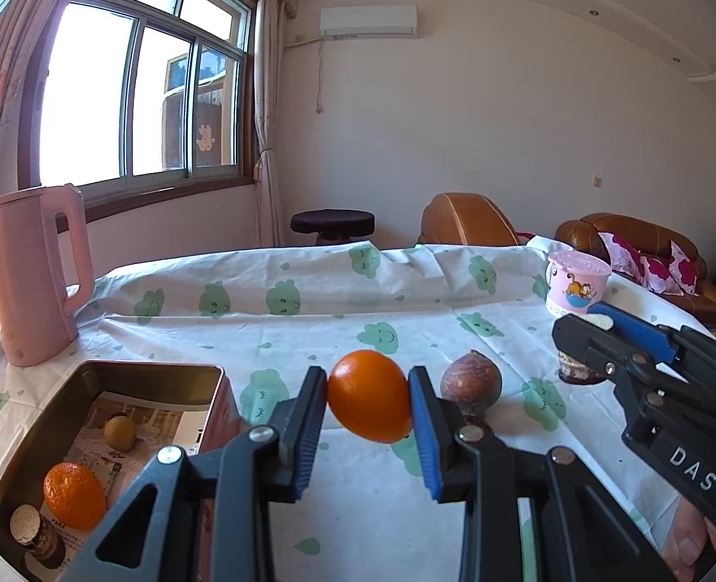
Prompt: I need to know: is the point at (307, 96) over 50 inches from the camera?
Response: yes

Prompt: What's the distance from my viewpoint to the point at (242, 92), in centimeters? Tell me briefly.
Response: The camera is separated from the point at (242, 92) by 185.1 centimeters.

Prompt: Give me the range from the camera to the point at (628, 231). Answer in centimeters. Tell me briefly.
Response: Measured from the camera, the point at (628, 231) is 187.2 centimeters away.

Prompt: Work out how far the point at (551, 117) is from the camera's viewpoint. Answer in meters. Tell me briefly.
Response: Looking through the camera, the point at (551, 117) is about 1.930 meters away.

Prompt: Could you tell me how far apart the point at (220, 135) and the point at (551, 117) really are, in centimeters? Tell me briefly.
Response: The distance separating the point at (220, 135) and the point at (551, 117) is roughly 262.3 centimeters.

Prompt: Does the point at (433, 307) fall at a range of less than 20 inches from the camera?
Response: yes

